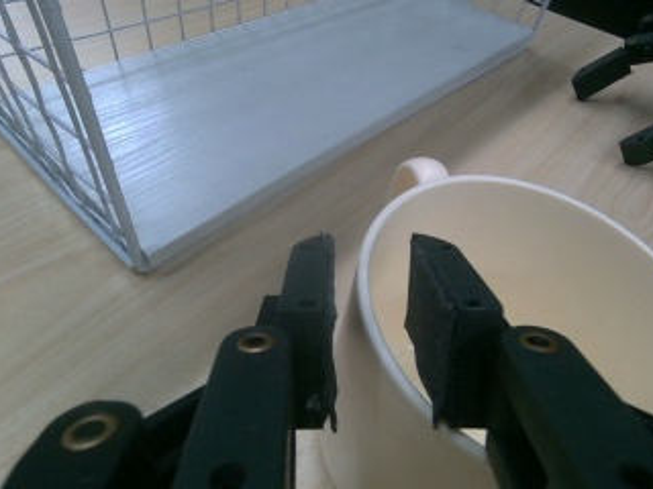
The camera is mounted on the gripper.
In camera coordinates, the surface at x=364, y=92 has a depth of 294 mm.
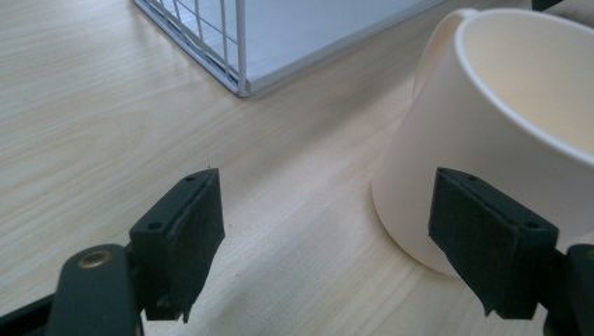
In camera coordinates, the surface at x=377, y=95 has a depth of 218 mm.
